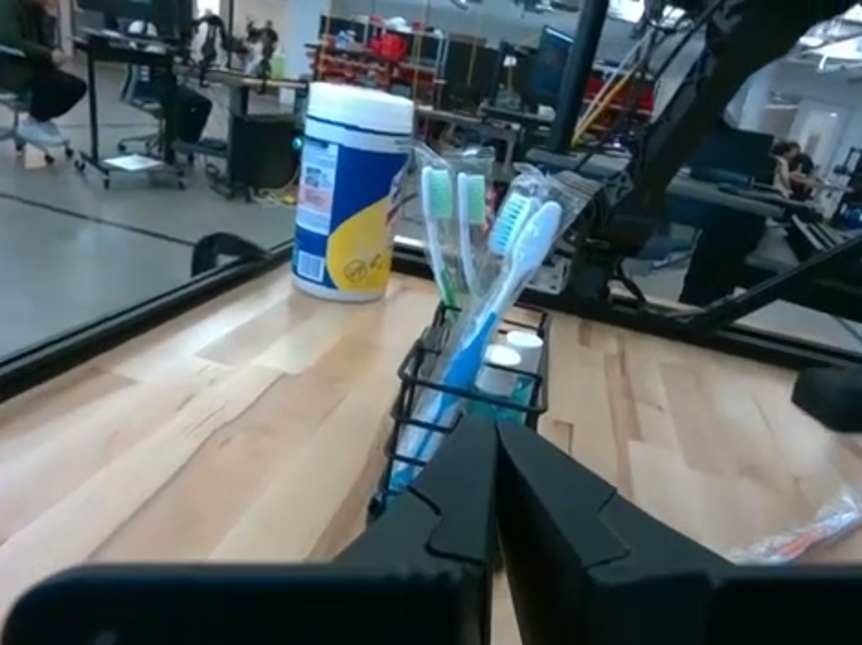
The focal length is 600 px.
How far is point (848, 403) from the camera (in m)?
0.390
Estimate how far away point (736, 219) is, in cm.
118.9
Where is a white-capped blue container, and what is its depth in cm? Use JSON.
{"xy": [357, 129], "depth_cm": 61.8}
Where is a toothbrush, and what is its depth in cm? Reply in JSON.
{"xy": [521, 239], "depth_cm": 28.9}
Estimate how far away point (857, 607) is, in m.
0.036
